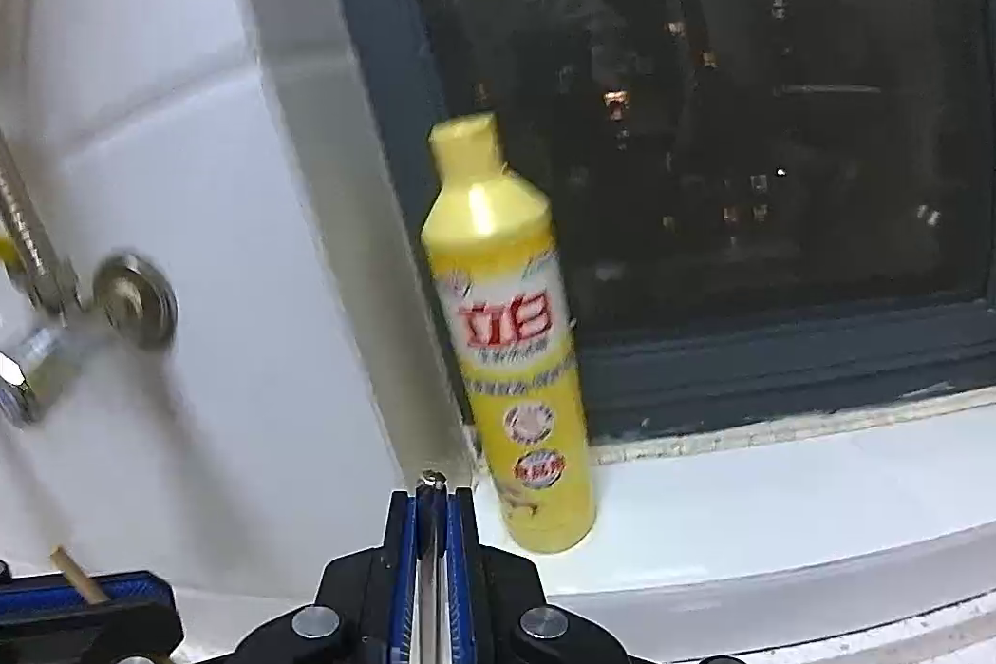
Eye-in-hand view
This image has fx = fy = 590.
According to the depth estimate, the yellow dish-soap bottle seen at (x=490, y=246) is 24.0 cm from the camera.
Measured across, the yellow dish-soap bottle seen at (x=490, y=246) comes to 5.6 cm.
